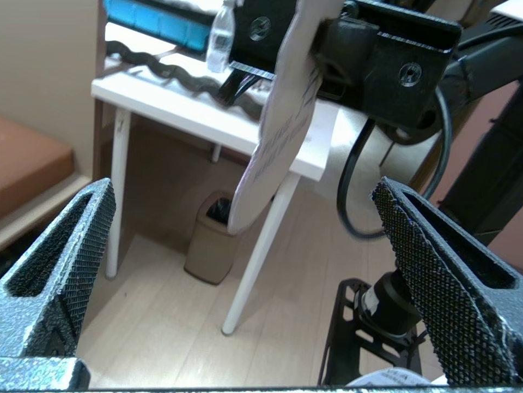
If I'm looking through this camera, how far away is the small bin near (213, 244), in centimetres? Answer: Approx. 126.1 centimetres.
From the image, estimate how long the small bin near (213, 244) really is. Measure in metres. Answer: Approx. 0.351 metres.
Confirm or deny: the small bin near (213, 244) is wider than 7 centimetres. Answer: Yes.
